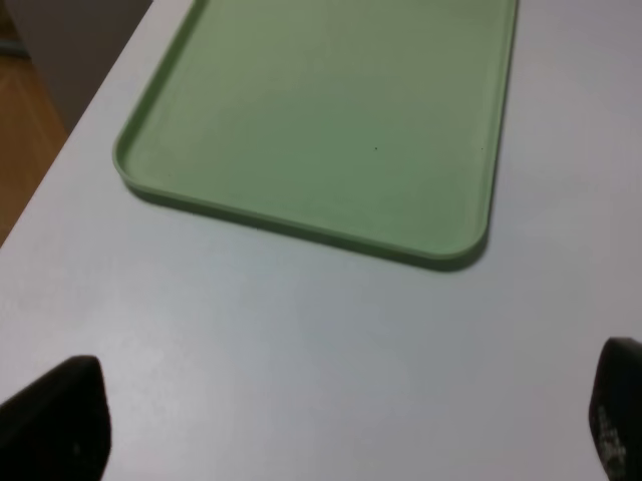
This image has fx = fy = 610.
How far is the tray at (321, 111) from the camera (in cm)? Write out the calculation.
Physical size ≈ 27.5 cm
Edges: (146, 89), (500, 137)
Apparent size = √((500 − 146)² + (137 − 89)²) = 357 px
Distance = focal length × physical size / apparent size = 610 × 27.5 / 357 = 47.0 cm
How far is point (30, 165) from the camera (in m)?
1.49
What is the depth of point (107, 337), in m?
0.37
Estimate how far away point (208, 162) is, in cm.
44.7
